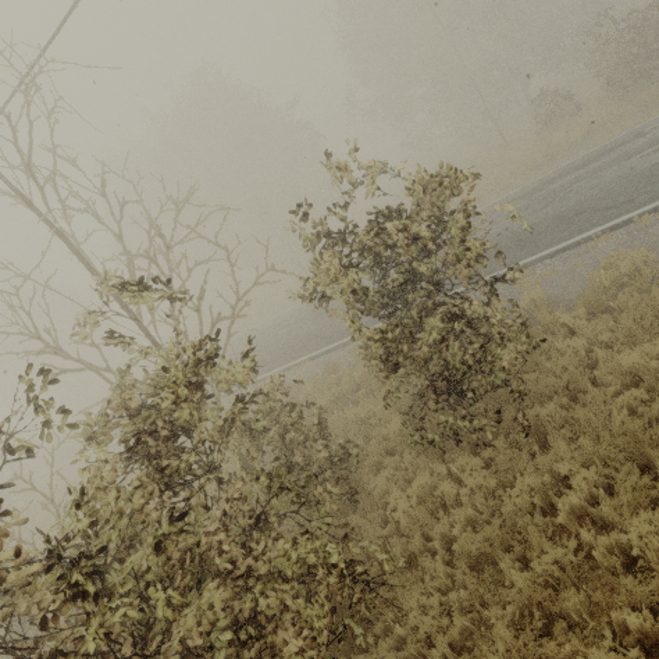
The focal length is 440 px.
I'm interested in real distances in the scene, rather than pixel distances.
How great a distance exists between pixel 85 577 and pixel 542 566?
4.87 metres

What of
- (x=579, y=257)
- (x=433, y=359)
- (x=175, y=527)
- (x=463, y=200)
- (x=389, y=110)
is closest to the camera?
(x=175, y=527)

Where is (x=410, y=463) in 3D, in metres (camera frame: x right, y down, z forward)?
(1.51, 2.48, 8.75)

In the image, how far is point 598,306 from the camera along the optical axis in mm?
9187

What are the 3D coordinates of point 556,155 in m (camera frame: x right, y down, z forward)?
(10.05, -7.82, 19.60)

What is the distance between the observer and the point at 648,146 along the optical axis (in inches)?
541

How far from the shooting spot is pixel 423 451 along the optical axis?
29.8ft

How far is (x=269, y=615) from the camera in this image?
5.05 metres

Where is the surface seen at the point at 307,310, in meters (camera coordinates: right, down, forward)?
(-1.10, -1.01, 21.66)

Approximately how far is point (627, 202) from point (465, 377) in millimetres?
8435

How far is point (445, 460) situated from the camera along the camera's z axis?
8.64 meters

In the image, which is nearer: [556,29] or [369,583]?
[369,583]

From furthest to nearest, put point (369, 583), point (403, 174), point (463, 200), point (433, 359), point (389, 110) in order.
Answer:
point (403, 174) > point (389, 110) > point (433, 359) > point (369, 583) > point (463, 200)

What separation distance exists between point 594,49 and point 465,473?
71.1 ft

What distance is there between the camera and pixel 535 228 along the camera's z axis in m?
13.8

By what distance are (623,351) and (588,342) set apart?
981mm

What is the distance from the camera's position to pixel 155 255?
9038 millimetres

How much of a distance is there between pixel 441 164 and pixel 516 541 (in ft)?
16.2

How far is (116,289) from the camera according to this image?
14.8 ft

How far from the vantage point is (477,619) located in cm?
604

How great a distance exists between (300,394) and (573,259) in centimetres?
844

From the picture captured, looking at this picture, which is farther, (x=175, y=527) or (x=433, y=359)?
(x=433, y=359)

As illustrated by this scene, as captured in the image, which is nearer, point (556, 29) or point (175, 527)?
point (175, 527)
